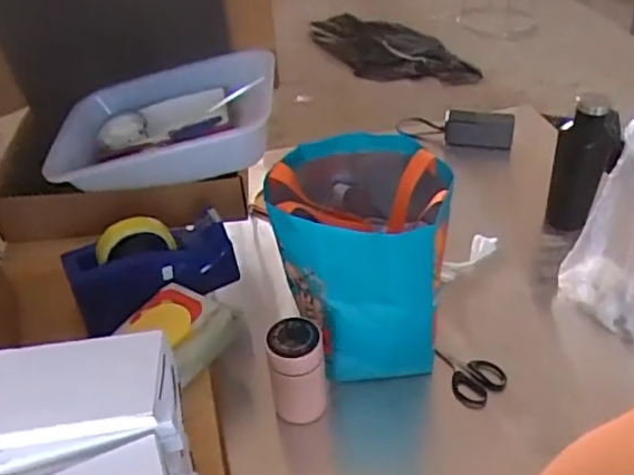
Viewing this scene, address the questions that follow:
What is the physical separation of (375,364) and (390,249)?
18.7cm

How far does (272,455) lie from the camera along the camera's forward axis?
87.6 cm

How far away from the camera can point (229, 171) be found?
3.059ft

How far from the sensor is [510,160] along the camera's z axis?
1214 millimetres

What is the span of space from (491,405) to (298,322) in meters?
0.297

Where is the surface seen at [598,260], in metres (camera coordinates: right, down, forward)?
(0.401, 0.033, 0.863)

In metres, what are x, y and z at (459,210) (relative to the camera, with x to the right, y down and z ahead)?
(0.282, -0.054, 1.216)

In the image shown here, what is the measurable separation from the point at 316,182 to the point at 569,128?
1.310 feet

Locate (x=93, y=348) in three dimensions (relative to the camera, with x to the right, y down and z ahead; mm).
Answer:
(-196, 98, 561)

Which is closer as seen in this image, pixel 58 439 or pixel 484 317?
pixel 58 439

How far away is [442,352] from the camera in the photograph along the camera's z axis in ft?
2.684

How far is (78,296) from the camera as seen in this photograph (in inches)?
31.33

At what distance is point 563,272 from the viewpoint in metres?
0.885

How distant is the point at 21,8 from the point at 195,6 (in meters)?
0.458

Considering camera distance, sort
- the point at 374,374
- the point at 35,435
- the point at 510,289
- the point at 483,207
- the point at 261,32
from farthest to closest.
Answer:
1. the point at 483,207
2. the point at 261,32
3. the point at 510,289
4. the point at 374,374
5. the point at 35,435

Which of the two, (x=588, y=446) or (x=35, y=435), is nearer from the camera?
(x=588, y=446)

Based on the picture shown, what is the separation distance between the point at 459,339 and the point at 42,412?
51.9 cm

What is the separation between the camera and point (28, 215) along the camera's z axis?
0.952 metres

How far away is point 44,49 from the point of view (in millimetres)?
1413

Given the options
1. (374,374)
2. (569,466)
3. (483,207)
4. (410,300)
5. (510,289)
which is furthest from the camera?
(483,207)

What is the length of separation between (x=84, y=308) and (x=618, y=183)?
0.710 metres

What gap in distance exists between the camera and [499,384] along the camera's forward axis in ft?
2.580

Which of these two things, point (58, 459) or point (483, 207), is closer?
point (58, 459)
